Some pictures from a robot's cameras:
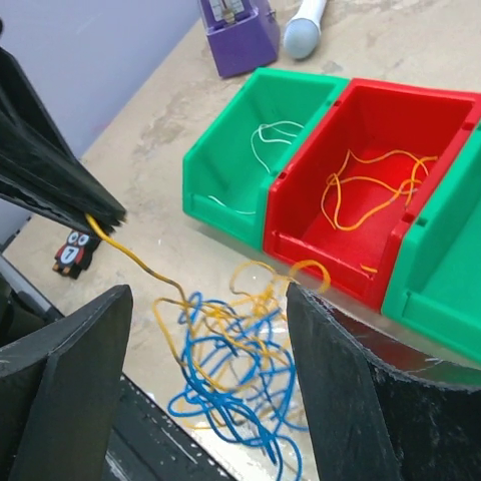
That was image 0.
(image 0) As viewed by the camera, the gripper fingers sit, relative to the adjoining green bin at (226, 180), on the left.
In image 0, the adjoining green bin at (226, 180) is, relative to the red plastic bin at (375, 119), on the left.
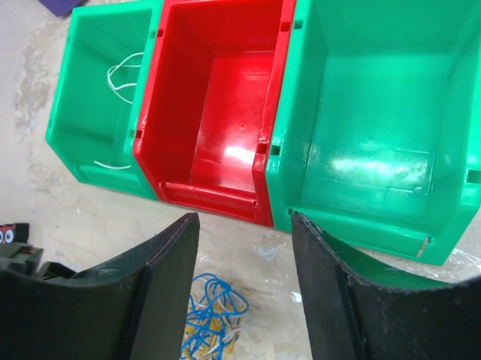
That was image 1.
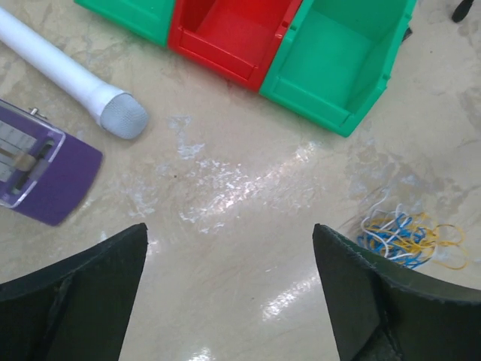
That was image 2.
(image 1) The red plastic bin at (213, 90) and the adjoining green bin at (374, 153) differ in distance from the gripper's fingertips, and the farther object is the red plastic bin.
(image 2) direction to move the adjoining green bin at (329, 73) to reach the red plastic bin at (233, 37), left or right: left
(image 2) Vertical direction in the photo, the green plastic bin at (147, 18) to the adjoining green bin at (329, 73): down.
